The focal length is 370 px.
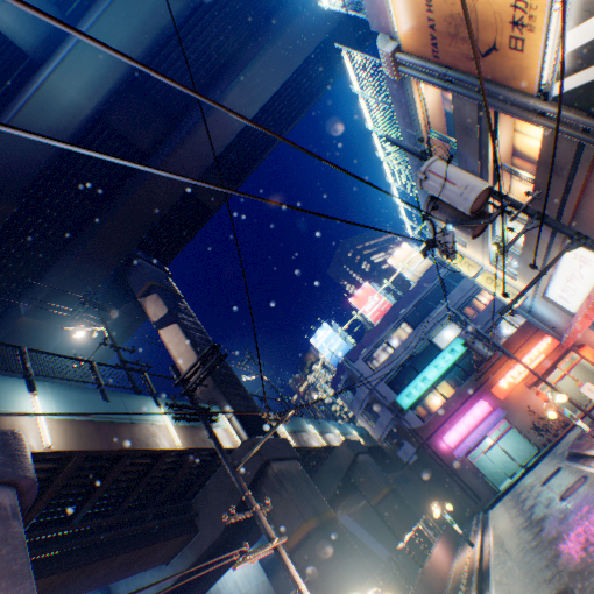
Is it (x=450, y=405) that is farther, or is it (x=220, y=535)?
(x=450, y=405)

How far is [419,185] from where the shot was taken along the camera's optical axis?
9.55 m

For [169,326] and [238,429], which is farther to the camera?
[169,326]

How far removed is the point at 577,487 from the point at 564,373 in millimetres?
18456

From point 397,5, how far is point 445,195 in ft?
17.9

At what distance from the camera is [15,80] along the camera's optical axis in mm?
17340

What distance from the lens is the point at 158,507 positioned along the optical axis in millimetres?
15447

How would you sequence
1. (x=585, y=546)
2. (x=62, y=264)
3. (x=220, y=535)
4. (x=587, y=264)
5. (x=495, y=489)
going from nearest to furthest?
(x=585, y=546), (x=587, y=264), (x=220, y=535), (x=62, y=264), (x=495, y=489)

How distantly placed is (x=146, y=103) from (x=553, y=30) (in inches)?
789

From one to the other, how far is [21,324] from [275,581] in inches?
1038

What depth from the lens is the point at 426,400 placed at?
106 feet

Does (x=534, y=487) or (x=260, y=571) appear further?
(x=260, y=571)

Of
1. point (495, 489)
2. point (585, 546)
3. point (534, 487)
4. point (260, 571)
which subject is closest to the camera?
point (585, 546)

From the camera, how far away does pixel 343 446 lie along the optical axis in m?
28.5

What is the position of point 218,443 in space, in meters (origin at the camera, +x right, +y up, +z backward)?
(-2.15, -3.99, -10.27)

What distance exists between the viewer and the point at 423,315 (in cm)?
3492

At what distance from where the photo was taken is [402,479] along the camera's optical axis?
60.9m

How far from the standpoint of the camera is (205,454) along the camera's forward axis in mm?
16656

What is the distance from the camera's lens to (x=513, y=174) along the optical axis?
1259 centimetres

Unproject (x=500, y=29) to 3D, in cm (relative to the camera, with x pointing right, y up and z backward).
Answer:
(450, 592, -815)

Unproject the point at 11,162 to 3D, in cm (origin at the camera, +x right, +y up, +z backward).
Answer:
(-1383, 651, -1785)

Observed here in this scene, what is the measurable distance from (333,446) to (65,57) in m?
28.5

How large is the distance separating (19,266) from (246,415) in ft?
55.0
